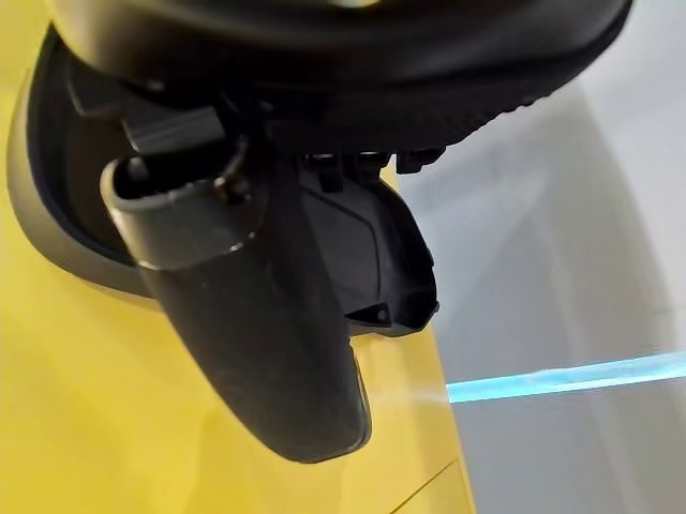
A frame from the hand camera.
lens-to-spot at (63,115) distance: 99 mm.
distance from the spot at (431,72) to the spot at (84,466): 150 mm.
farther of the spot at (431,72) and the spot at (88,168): The spot at (88,168).
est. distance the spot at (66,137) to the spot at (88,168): 10 mm.
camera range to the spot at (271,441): 94 mm.
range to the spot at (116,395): 121 mm.
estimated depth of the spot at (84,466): 107 mm.
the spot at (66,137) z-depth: 100 mm.
